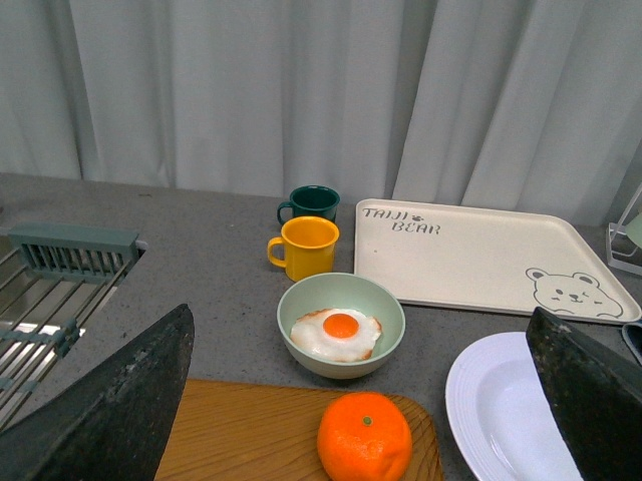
- To set a cup down right next to the plate located at (509, 440), which side of the image should it go on, left or right? Format: JSON
- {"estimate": "right"}
- Does the right side of the frame lie nearer to the plate located at (509, 440) than the left side does? Format: JSON
- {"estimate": "yes"}
